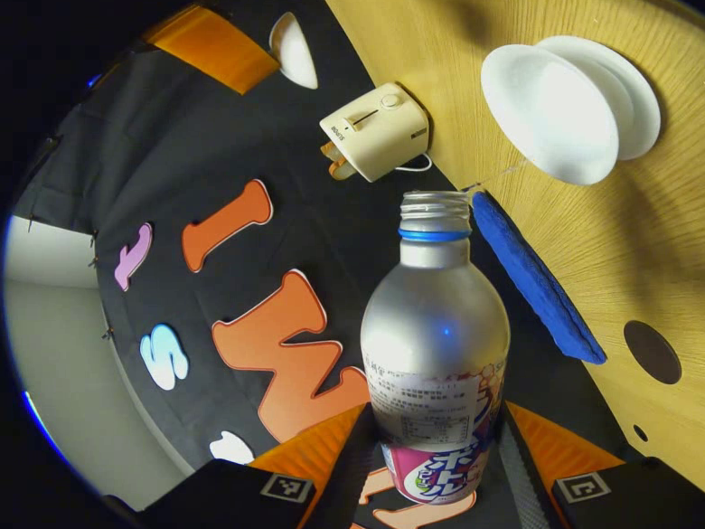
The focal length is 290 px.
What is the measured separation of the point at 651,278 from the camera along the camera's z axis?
123mm

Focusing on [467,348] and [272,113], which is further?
[272,113]

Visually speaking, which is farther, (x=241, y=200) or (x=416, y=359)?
(x=241, y=200)

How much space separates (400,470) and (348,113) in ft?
1.571

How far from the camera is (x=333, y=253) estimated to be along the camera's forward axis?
607 millimetres

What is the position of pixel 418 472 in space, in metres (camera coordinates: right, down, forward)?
(0.022, 0.104, 0.095)

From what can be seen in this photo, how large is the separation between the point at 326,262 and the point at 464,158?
354mm

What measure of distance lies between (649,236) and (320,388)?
1.848ft

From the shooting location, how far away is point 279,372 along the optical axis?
1.824ft

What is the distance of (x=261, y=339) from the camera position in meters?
0.590

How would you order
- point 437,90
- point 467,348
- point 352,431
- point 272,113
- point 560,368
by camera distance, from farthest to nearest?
point 272,113, point 560,368, point 437,90, point 352,431, point 467,348

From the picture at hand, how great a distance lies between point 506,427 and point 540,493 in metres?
0.050

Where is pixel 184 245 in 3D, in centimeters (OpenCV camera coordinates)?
(-45.2, -6.6, 67.6)

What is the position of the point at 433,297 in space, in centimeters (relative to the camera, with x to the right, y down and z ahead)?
(2.5, 1.2, 8.8)

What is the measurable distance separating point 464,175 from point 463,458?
0.454 m

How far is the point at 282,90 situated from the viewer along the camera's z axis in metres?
0.555

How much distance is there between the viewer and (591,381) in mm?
360

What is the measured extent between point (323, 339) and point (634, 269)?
51.0 centimetres

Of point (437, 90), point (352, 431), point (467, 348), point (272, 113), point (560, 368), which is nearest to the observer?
point (467, 348)

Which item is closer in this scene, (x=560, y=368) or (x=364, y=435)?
(x=364, y=435)

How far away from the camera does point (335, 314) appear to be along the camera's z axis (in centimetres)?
55.3

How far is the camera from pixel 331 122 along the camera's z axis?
406mm

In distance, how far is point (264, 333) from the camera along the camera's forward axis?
590 millimetres
